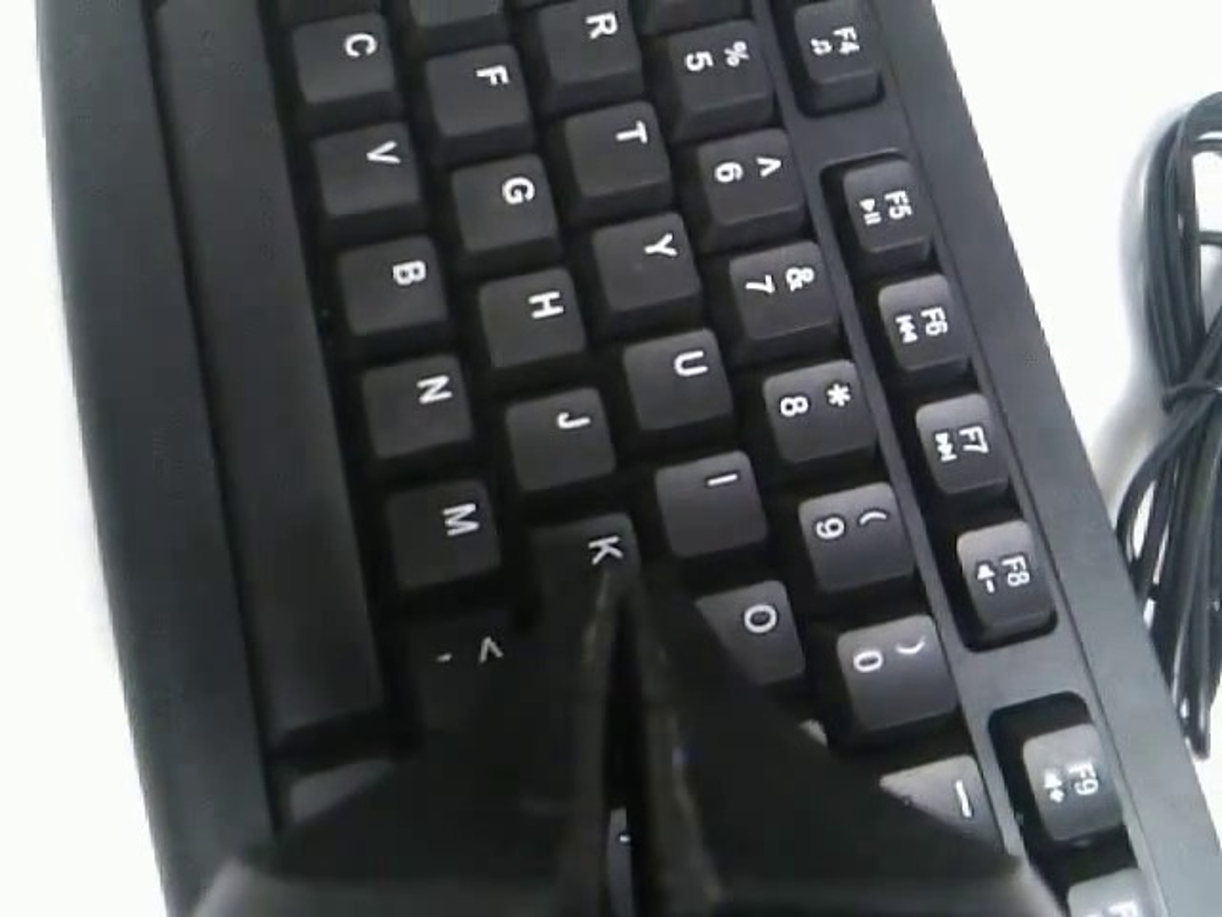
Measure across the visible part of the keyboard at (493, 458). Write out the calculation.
Actual span ≈ 14.6 cm
Endpoints: (90, 458), (1083, 458)
Span in pixels = 1083 − 90 = 993 px
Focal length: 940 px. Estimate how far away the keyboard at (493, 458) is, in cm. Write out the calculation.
Distance from the camera = focal length × actual span ÷ span in pixels = 940 × 14.6 ÷ 993 = 13.8 cm
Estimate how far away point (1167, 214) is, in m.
0.166
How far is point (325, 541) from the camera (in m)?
0.132
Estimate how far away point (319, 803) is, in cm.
12.6
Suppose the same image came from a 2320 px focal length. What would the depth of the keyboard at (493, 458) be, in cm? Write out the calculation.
Distance from the camera = focal length × actual span ÷ span in pixels = 2320 × 14.6 ÷ 993 = 34.1 cm
